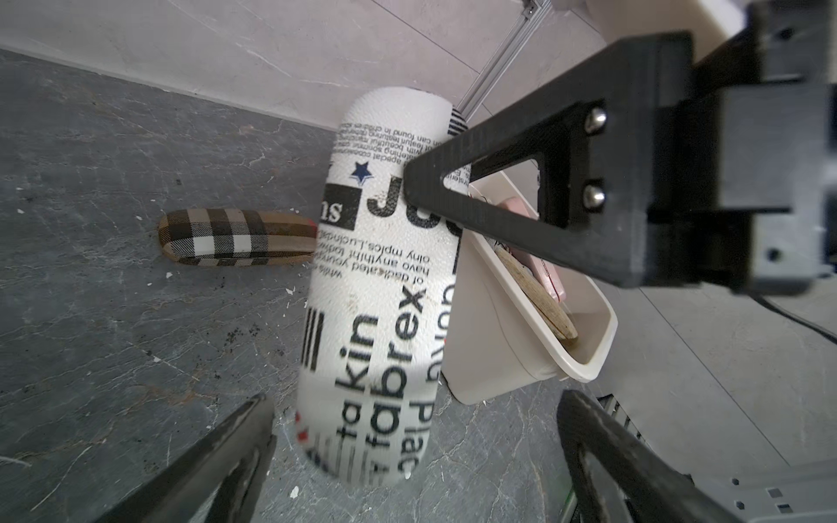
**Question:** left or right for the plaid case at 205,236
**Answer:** left

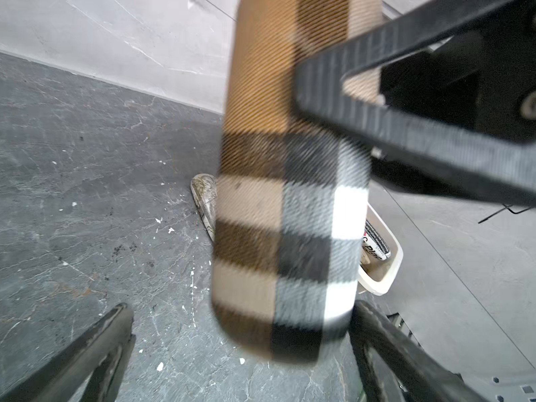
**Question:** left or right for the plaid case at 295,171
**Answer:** right

